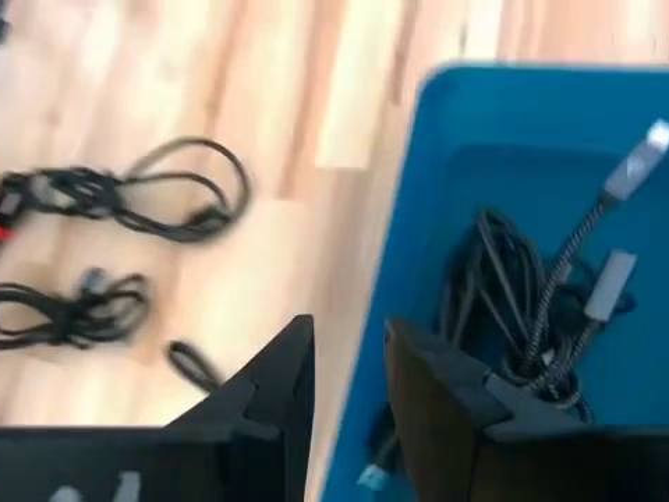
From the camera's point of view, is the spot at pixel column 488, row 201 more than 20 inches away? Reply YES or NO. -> NO
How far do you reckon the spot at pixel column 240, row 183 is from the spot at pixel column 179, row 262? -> Roughly 78 millimetres
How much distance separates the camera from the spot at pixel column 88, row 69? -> Roughly 433 millimetres
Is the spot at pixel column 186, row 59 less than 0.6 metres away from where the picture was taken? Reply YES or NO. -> YES
